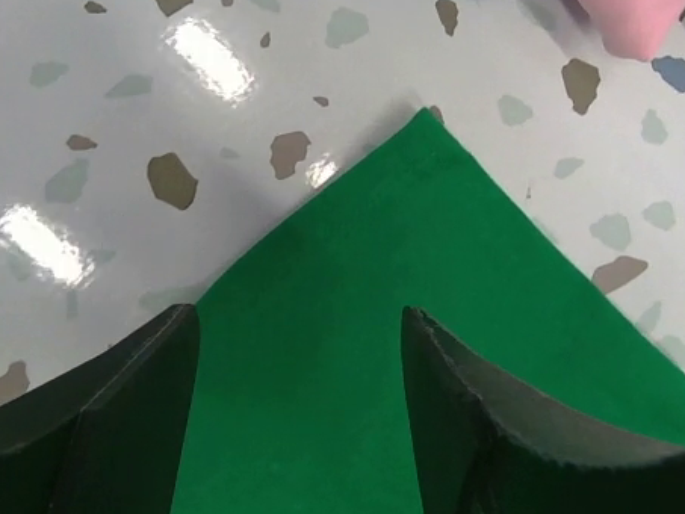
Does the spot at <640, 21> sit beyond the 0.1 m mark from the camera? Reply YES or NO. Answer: YES
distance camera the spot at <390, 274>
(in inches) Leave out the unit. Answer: 8.2
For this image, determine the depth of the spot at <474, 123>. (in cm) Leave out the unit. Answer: 20.5
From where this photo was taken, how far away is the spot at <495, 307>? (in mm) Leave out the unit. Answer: 217
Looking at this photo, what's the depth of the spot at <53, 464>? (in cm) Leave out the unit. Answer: 7.0
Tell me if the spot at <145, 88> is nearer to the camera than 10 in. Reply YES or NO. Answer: YES
